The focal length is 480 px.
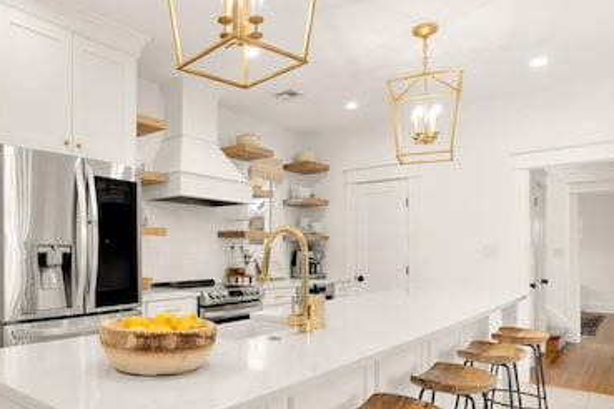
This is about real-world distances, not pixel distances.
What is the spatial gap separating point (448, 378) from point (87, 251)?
6.71 feet

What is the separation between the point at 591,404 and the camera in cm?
413

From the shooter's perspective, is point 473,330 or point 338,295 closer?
point 473,330

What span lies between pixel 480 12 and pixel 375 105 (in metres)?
1.88

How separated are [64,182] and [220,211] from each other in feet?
7.53

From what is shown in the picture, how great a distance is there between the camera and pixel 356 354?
57.8 inches

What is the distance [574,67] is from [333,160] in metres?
2.50

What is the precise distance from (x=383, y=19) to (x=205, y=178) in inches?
68.7

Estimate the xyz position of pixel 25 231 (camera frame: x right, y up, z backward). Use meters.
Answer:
(-1.53, -0.14, -2.37)

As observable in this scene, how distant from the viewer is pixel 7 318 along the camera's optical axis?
2.24 m

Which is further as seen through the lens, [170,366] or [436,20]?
[436,20]

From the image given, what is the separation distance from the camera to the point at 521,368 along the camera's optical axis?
16.1 ft

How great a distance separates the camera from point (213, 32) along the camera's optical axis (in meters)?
3.37

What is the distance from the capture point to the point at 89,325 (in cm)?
264

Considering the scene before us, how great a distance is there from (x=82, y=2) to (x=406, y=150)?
3762 millimetres

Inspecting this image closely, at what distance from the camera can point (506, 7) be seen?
3.34 metres

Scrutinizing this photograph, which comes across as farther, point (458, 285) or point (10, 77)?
point (458, 285)

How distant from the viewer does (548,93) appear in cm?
497

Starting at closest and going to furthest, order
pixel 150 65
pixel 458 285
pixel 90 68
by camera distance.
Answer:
pixel 90 68, pixel 150 65, pixel 458 285

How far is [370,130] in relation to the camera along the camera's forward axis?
5863mm

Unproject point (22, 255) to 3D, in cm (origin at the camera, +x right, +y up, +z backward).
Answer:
(-154, -27, -234)

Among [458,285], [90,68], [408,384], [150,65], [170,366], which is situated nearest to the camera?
[170,366]

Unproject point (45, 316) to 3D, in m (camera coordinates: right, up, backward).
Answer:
(-1.47, -0.63, -2.42)
